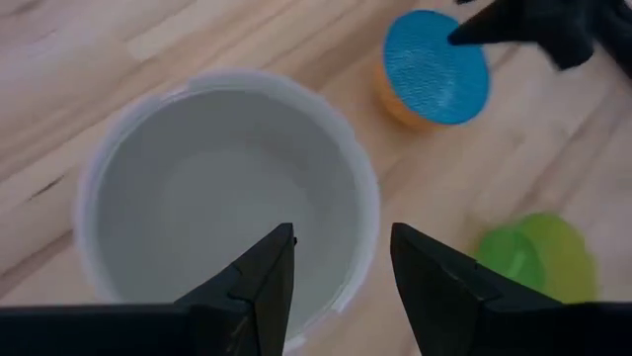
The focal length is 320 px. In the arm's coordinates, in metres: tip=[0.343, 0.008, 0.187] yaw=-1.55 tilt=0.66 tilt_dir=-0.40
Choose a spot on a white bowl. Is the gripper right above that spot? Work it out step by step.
White bowl: pixel (233, 158)
Spot straight below the gripper: (266, 251)
Error right in the image ~ -0.034 m
Error up in the image ~ 0.081 m
Image right, in the arm's axes = (cos(yaw), sin(yaw)) = (cos(-1.55), sin(-1.55)) = (0.021, -1.000)
Image up, in the arm's axes = (-sin(yaw), cos(yaw)) = (1.000, 0.021)
Move = error right * image right + error up * image up = -0.034 * (0.021, -1.000) + 0.081 * (1.000, 0.021) = (0.080, 0.036) m
Target = tip + move = (0.343, 0.008) + (0.080, 0.036) = (0.423, 0.044) m
Distance to move = sqrt(0.080**2 + 0.036**2) = 0.088 m
Lined up (within 0.02 m)? 0.088 >= 0.02, so no
